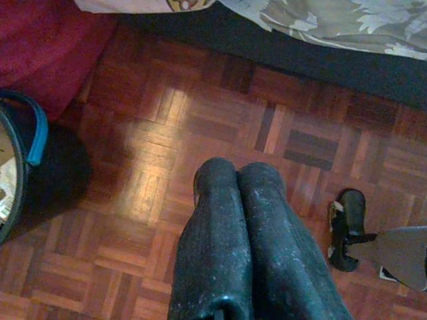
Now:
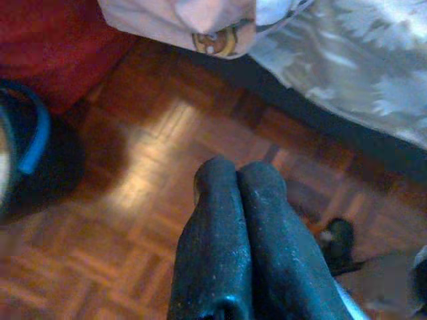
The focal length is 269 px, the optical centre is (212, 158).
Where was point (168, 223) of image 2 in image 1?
[185, 202]
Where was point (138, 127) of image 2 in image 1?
[134, 115]
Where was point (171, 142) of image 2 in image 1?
[169, 123]
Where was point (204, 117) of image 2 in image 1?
[196, 91]
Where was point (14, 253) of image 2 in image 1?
[43, 263]
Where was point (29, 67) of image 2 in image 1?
[15, 71]
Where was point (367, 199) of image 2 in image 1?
[371, 135]
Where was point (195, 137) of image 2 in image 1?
[192, 113]
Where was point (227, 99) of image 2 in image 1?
[215, 69]
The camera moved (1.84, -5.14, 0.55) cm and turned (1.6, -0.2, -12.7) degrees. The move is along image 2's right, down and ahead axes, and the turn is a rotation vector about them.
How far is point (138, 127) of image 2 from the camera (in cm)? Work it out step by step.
In image 1: (134, 115)
Lens distortion: small
Without the rotation = (134, 115) rotated by (-1.6, 0.2, 12.7) degrees = (146, 107)
Shift in y = 107 - 127 = -20 px
Pixels from centre = 107 - 158 = -51 px
Depth = (focal length · move down - pixels from centre · move ahead) / shift = (269 · (-5.14) - (-51) · 0.55) / (-20) = (-1382.66 - (-28.05)) / (-20) = -1354.61 / (-20) = 67.7 cm
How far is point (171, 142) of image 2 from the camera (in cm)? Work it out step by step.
In image 1: (169, 123)
Lens distortion: small
Without the rotation = (169, 123) rotated by (-1.6, 0.2, 12.7) degrees = (178, 122)
Shift in y = 122 - 142 = -20 px
Pixels from centre = 122 - 158 = -36 px
Depth = (focal length · move down - pixels from centre · move ahead) / shift = (269 · (-5.14) - (-36) · 0.55) / (-20) = (-1382.66 - (-19.8)) / (-20) = -1362.86 / (-20) = 68.1 cm
